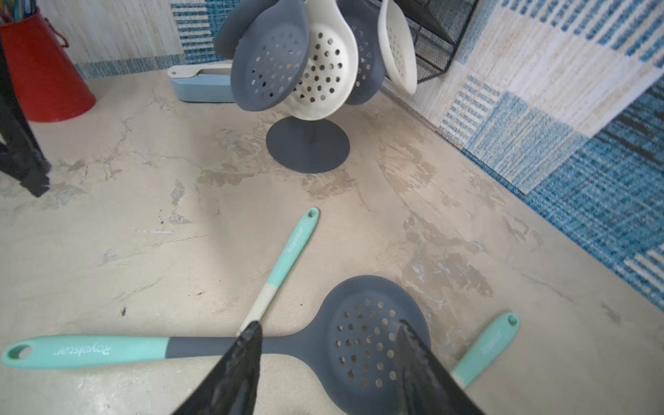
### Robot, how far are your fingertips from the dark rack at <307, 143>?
33.0 centimeters

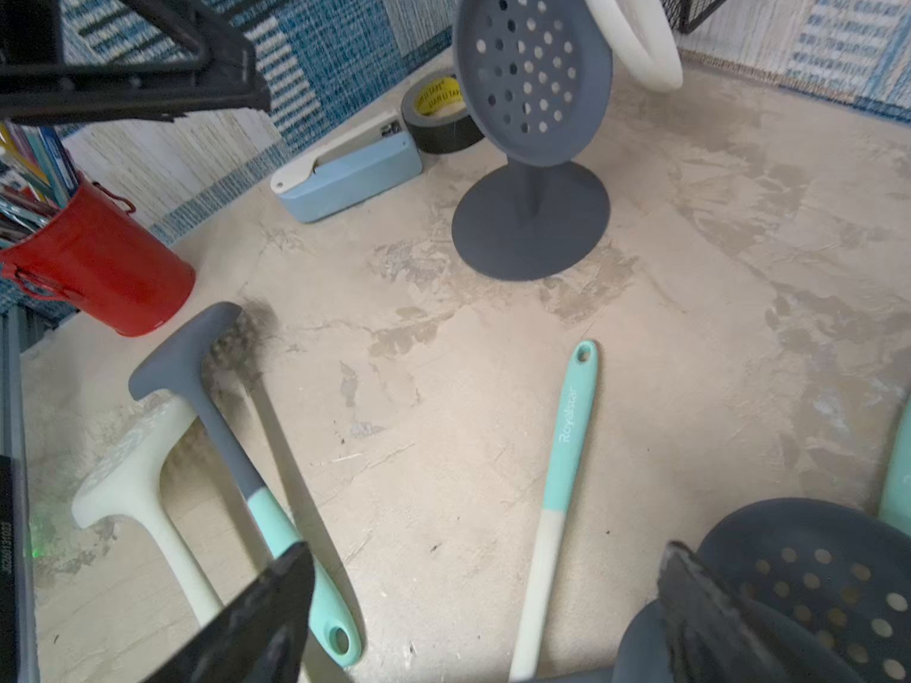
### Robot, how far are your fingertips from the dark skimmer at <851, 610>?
17.1 centimeters

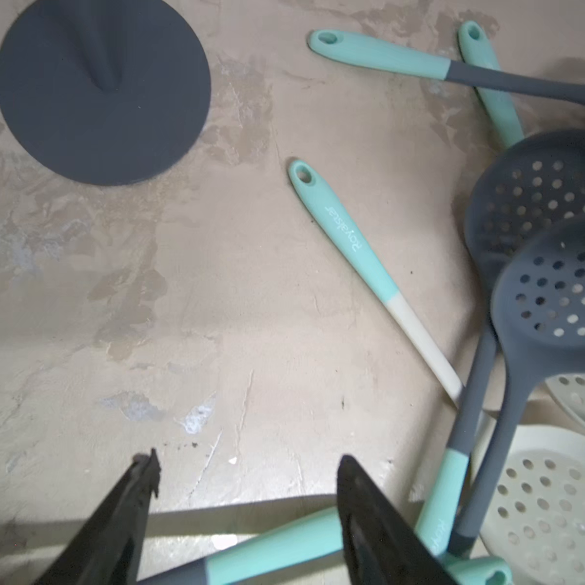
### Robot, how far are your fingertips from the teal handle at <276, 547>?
12.9 centimeters

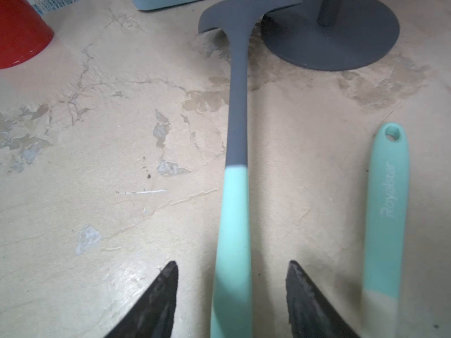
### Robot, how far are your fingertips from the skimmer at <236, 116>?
9.0 centimeters

